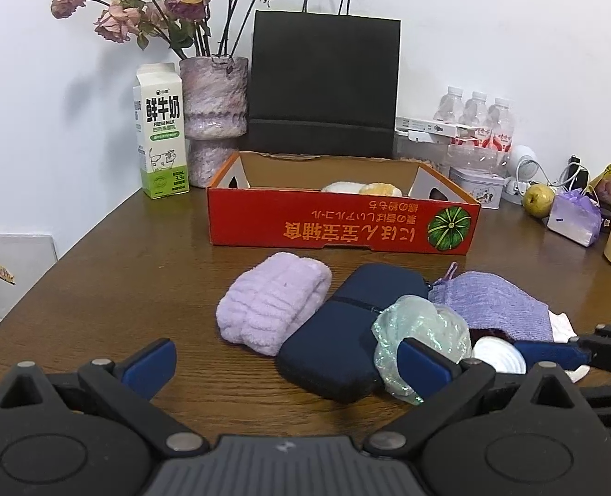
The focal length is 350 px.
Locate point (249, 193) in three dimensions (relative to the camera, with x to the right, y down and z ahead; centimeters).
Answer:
(-6.1, -5.9, 37.1)

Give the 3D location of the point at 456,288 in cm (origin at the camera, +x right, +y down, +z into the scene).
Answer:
(13.5, 3.6, 28.8)

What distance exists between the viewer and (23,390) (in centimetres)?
6.5

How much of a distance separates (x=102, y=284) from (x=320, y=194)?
0.827 feet

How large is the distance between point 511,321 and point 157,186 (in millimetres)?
545

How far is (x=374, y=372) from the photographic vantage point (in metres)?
0.20

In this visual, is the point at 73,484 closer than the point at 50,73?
Yes

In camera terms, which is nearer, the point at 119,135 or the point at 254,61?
the point at 254,61

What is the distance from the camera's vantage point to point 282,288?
0.25m

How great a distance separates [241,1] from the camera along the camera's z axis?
55.4cm

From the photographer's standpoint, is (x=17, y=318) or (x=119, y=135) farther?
(x=119, y=135)

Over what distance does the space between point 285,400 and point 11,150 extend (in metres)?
0.94

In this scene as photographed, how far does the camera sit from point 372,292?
0.27 m

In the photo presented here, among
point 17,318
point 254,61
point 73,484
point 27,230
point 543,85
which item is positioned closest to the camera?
point 73,484

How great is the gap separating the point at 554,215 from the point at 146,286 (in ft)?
2.20

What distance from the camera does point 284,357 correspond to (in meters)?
0.22

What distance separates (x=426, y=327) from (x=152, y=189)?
1.662ft

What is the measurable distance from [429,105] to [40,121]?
91.0cm

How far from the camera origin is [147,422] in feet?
0.20

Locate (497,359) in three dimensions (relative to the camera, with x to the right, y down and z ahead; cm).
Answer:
(12.4, 7.0, 19.0)

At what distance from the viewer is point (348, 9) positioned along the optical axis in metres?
0.57

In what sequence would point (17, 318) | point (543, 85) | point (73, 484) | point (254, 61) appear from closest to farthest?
point (73, 484) < point (17, 318) < point (254, 61) < point (543, 85)

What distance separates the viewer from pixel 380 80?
21.01 inches
